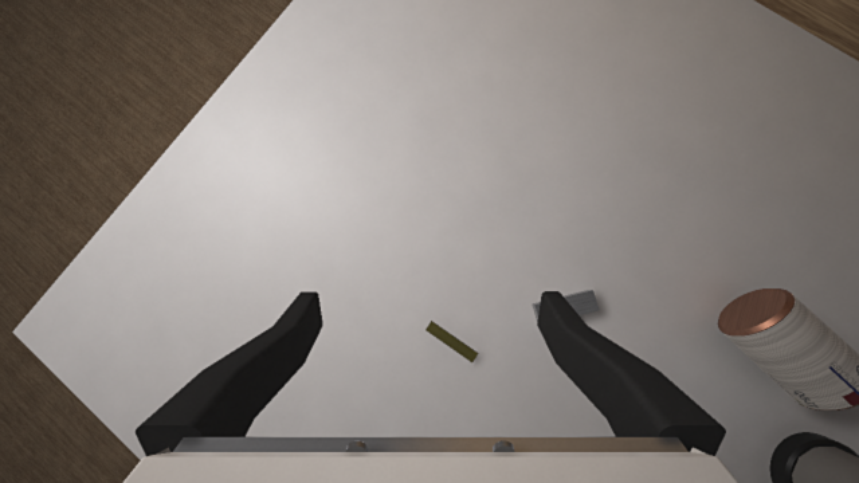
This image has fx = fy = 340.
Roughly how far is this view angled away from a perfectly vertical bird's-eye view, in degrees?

7

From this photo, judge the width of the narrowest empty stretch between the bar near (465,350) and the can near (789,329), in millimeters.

275

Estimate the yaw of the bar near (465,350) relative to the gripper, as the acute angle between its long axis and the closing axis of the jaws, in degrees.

34

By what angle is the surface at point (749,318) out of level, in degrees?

90

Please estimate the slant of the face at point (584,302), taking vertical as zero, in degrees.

90

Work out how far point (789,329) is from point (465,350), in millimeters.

326

